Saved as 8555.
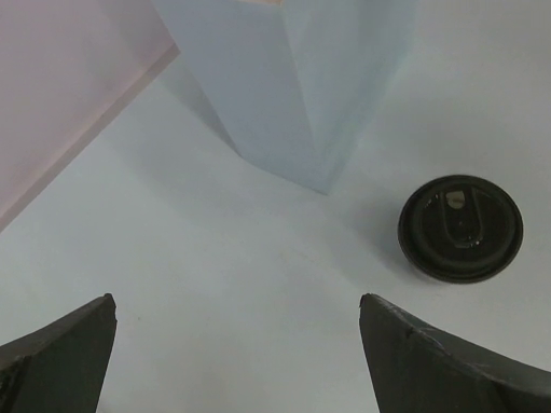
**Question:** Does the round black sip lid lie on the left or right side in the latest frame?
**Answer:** right

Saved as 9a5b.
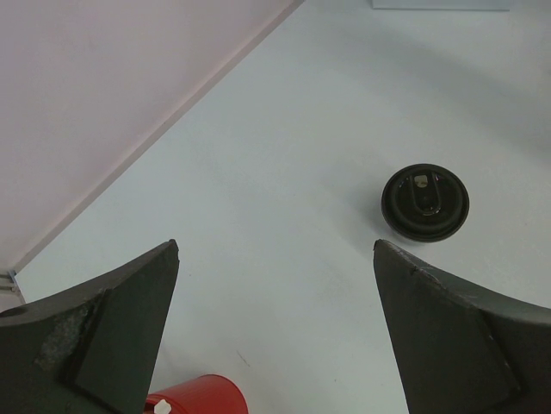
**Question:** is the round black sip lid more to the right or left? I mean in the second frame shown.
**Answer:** right

